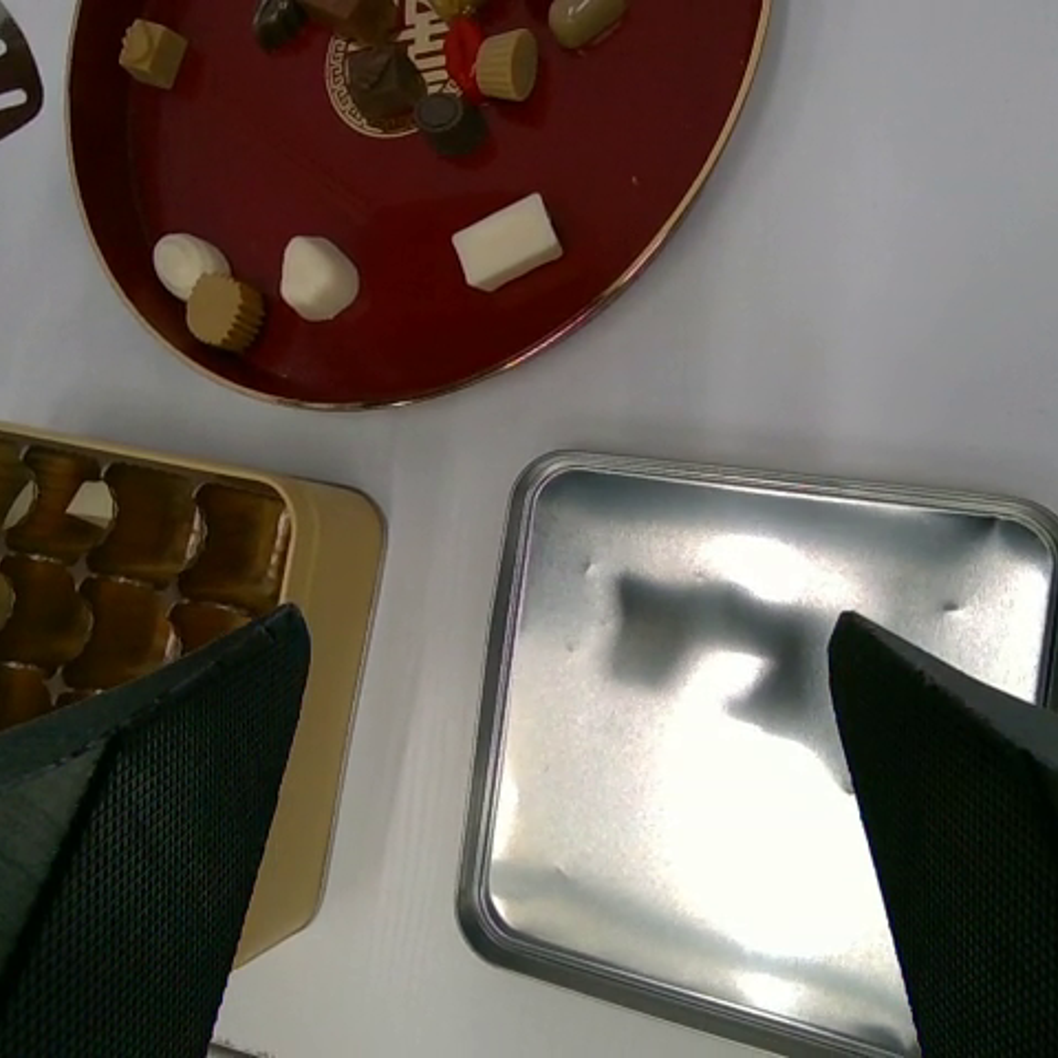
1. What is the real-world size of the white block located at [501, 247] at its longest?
1.4 in
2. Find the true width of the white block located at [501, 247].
0.9 in
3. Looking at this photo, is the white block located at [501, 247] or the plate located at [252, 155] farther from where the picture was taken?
the plate
